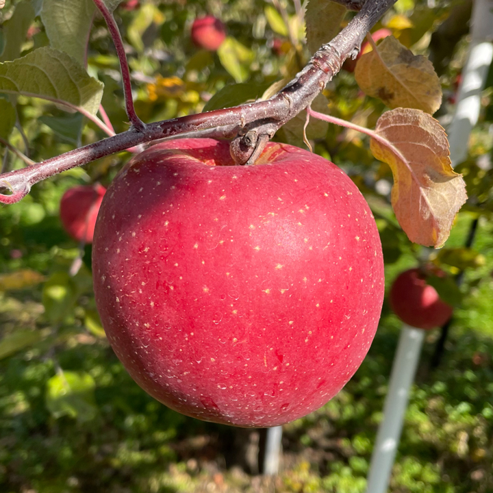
Input: Before the grasp: does the red apple at pixel (238, 279) fit within a 4cm grip aperture? (Y/N)
Output: N
Input: Please report the distance between the lens and the red apple at pixel (238, 279). (Unit: cm) Answer in a sentence.
Output: I'd estimate 21.3cm.
